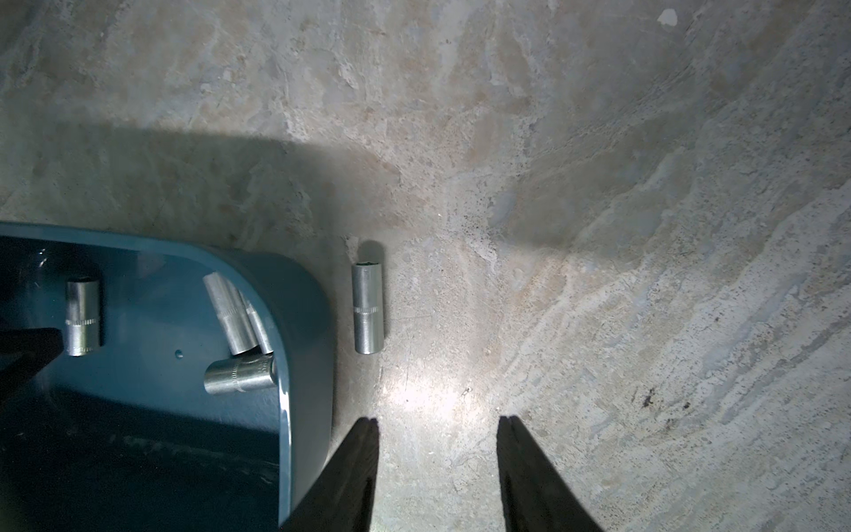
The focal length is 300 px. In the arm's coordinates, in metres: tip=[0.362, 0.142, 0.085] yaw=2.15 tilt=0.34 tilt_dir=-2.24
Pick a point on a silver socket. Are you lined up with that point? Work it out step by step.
Silver socket: pixel (81, 289)
Going straight down, the gripper lands at: (447, 336)
Gap right in the image ≈ -0.226 m
Gap up in the image ≈ 0.021 m
Image right, in the arm's axes = (cos(yaw), sin(yaw)) = (cos(2.15), sin(2.15)) = (-0.547, 0.837)
Image up, in the arm's axes = (-sin(yaw), cos(yaw)) = (-0.837, -0.547)
Move = gap right · image right + gap up · image up = -0.226 · (-0.547, 0.837) + 0.021 · (-0.837, -0.547) = (0.106, -0.201) m
Goal = tip + move = (0.362, 0.142) + (0.106, -0.201) = (0.468, -0.059) m
Length of the move = √(0.106² + (-0.201)²) = 0.227 m
Lined up (within 0.02 m)? 0.227 ≥ 0.02, so no
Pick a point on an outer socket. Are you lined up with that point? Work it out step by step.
Outer socket: pixel (368, 296)
Going straight down, the gripper lands at: (447, 336)
Gap right in the image ≈ -0.045 m
Gap up in the image ≈ 0.022 m
Image right, in the arm's axes = (cos(yaw), sin(yaw)) = (cos(2.15), sin(2.15)) = (-0.547, 0.837)
Image up, in the arm's axes = (-sin(yaw), cos(yaw)) = (-0.837, -0.547)
Move = gap right · image right + gap up · image up = -0.045 · (-0.547, 0.837) + 0.022 · (-0.837, -0.547) = (0.006, -0.050) m
Goal = tip + move = (0.362, 0.142) + (0.006, -0.050) = (0.368, 0.092) m
Length of the move = √(0.006² + (-0.050)²) = 0.050 m
Lined up (within 0.02 m)? 0.050 ≥ 0.02, so no
